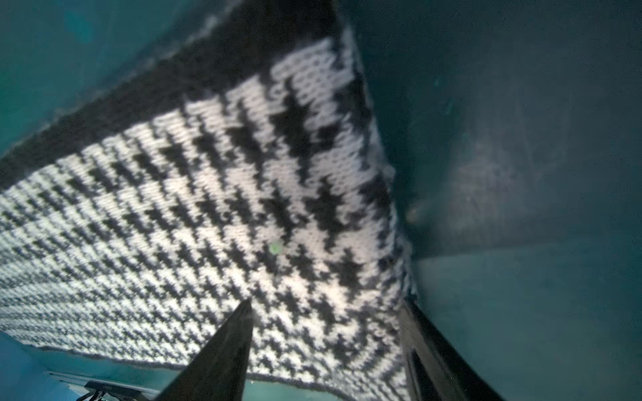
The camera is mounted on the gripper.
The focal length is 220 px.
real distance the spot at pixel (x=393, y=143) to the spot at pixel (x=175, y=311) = 19.7 centimetres.
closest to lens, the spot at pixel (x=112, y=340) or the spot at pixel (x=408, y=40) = The spot at pixel (x=408, y=40).
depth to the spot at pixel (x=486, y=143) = 7.4 centimetres.
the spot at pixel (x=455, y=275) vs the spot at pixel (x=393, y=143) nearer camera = The spot at pixel (x=393, y=143).
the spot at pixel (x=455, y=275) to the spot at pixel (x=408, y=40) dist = 9.2 centimetres.
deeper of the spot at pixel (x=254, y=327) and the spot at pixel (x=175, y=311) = The spot at pixel (x=175, y=311).
